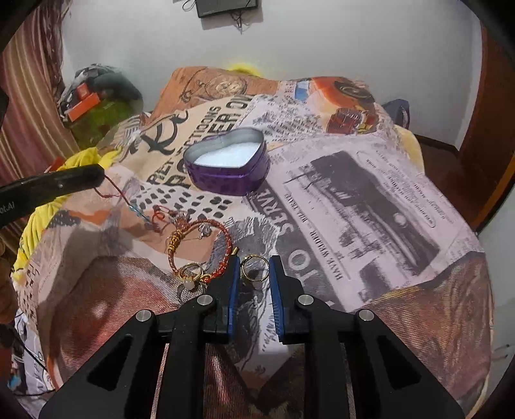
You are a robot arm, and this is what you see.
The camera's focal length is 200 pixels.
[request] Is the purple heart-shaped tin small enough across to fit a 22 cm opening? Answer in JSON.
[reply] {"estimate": true}
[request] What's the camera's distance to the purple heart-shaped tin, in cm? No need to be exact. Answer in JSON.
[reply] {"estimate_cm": 19}
